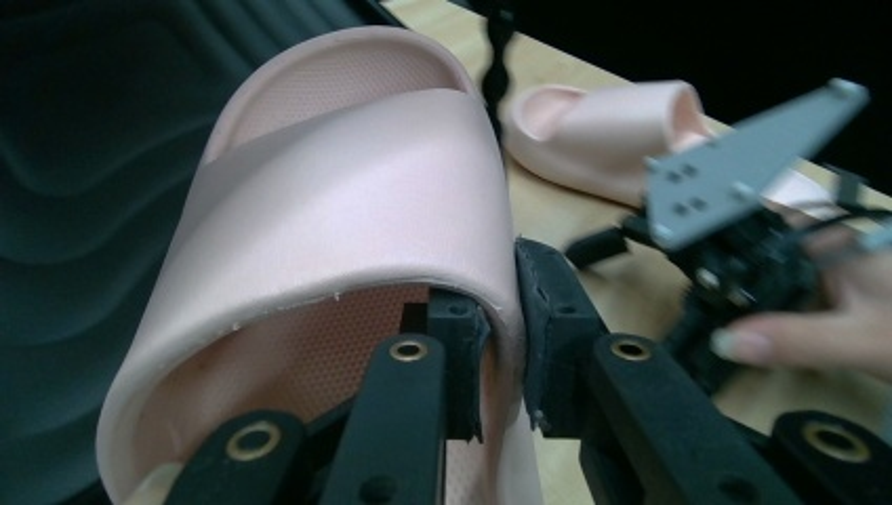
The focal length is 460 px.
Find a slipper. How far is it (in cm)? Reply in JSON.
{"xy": [583, 135], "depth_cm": 34.6}
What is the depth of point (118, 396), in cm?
8.3
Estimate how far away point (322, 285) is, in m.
0.082
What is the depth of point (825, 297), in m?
0.215
